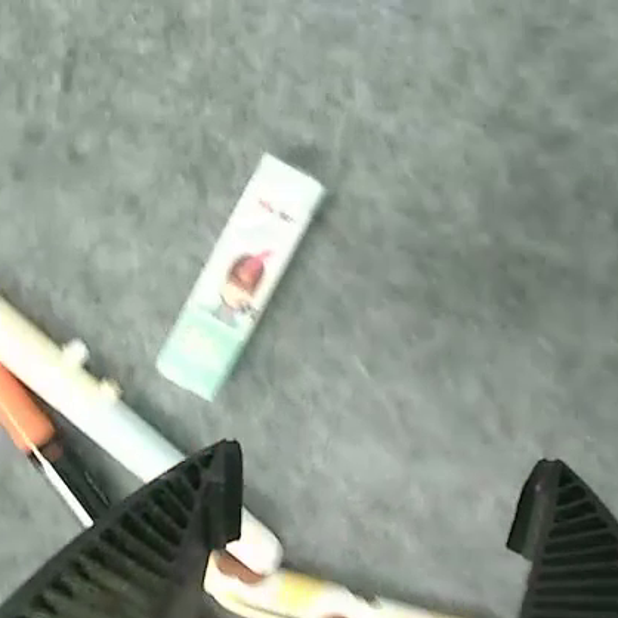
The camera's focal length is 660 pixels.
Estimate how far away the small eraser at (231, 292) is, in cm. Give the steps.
True size ≈ 6.5 cm
Opposite edges: (183, 386), (296, 169)
Size in pixels = √((296 - 183)² + (386 - 169)²) = 245 px
Depth = focal length · true size / size in pixels = 660 · 6.5 / 245 = 17.5 cm
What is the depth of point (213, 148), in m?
0.179
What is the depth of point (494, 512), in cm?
19.0
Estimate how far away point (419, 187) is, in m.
0.180
